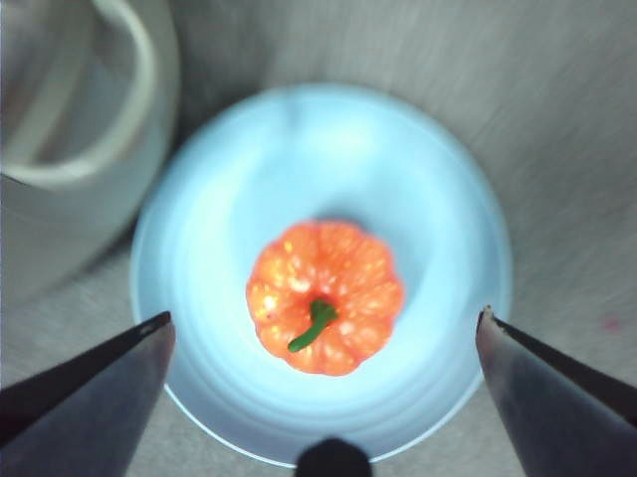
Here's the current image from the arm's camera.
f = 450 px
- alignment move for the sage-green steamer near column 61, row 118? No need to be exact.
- left 9 centimeters, up 5 centimeters
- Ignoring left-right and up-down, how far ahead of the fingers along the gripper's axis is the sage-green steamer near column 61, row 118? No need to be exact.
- 5 centimeters
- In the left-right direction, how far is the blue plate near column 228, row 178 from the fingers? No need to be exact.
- left 6 centimeters
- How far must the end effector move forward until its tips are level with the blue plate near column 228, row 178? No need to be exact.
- 14 centimeters
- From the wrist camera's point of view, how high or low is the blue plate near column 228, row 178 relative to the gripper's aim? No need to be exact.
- up 1 centimeter
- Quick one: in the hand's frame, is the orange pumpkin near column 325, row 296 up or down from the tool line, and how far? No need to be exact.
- down 3 centimeters
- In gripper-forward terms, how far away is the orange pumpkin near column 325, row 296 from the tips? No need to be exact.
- 7 centimeters
